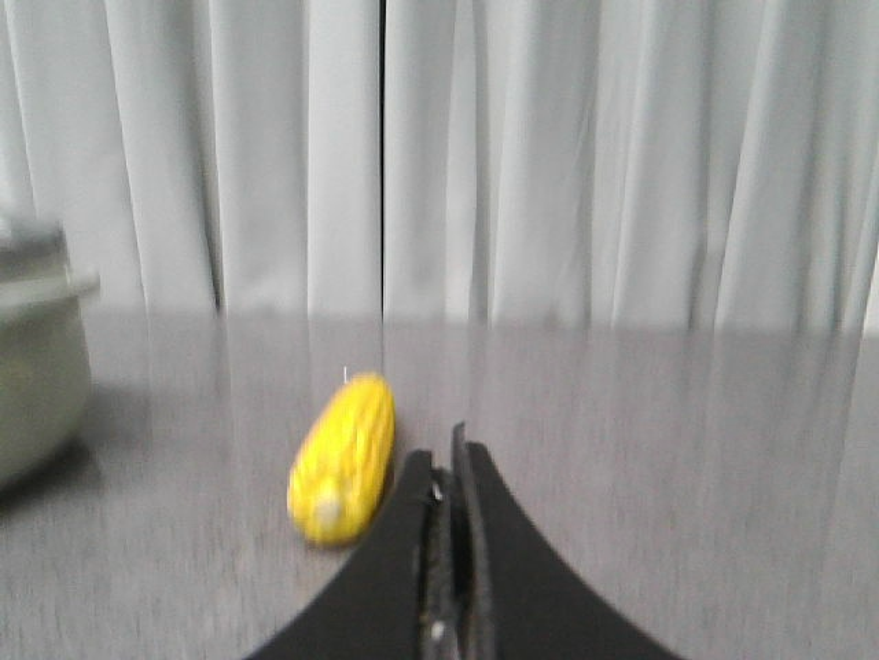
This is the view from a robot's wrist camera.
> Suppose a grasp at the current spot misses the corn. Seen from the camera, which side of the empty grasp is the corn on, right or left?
left
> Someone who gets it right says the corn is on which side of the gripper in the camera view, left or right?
left
